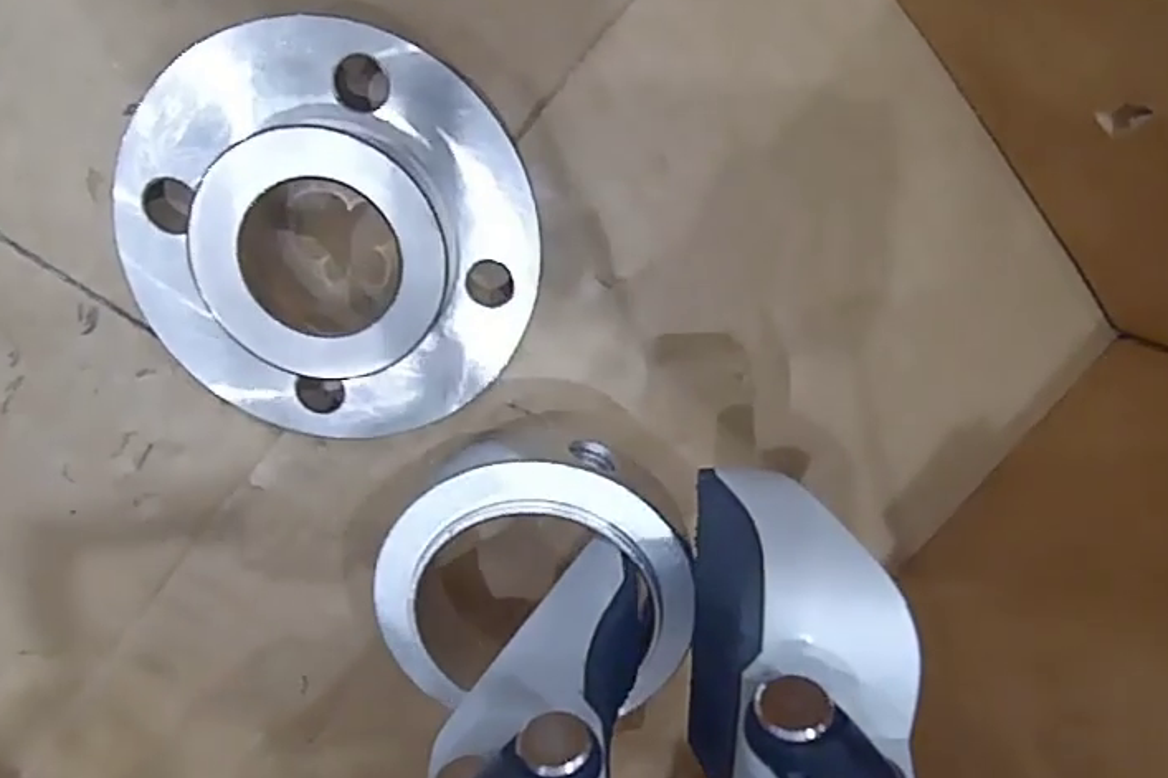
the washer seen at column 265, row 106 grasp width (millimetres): 57
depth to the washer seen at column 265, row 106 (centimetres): 10.7
